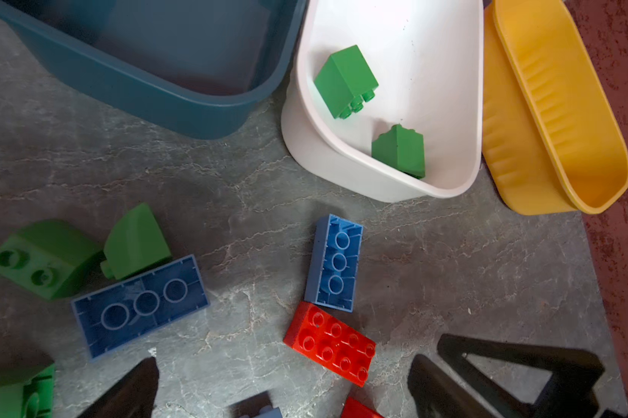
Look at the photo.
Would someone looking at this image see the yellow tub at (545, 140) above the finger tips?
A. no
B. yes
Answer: B. yes
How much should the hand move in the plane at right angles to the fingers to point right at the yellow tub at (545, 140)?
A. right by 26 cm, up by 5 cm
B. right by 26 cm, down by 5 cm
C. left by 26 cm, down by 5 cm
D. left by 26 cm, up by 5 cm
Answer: A. right by 26 cm, up by 5 cm
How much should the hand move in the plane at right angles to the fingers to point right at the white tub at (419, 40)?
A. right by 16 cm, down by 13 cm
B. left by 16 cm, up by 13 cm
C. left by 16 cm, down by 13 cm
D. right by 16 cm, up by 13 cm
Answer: D. right by 16 cm, up by 13 cm
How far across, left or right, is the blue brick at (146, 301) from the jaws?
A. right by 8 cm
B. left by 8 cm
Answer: B. left by 8 cm
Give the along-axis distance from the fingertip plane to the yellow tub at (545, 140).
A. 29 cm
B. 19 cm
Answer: B. 19 cm
